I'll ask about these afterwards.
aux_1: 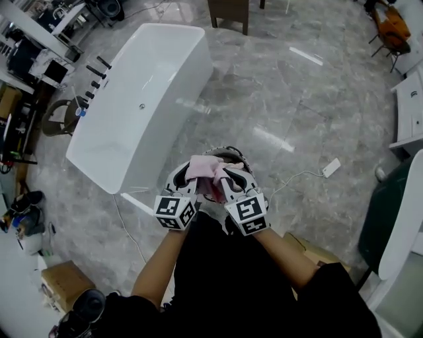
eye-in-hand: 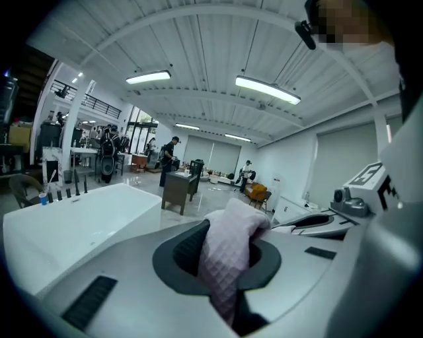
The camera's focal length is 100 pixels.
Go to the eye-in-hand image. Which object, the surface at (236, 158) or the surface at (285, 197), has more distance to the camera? surface at (236, 158)
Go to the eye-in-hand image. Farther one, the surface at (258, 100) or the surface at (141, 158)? surface at (141, 158)
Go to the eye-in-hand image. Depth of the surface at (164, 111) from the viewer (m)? 3.77
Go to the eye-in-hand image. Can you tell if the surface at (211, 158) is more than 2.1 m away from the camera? yes
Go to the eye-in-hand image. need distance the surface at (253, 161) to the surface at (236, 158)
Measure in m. 0.86
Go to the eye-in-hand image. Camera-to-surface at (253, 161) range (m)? 4.63
